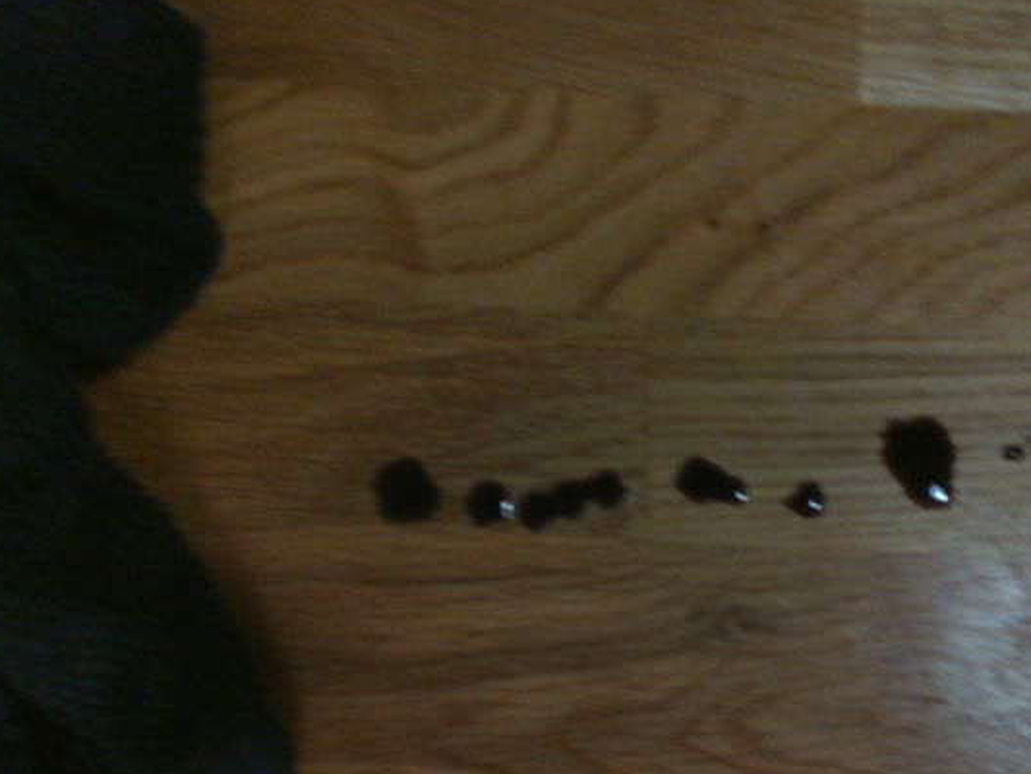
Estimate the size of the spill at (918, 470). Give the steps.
Actual size ≈ 2.0 cm
Opposite edges: (918, 416), (918, 504)
Apparent size = 504 - 416 = 88 px
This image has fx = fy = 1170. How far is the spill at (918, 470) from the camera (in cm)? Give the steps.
Depth = focal length × actual size / apparent size = 1170 × 2.0 / 88 = 26.6 cm
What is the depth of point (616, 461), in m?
0.27
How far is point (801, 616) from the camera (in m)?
0.26
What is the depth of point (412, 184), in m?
0.28
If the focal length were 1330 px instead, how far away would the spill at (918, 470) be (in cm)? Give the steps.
Depth = focal length × actual size / apparent size = 1330 × 2.0 / 88 = 30.2 cm
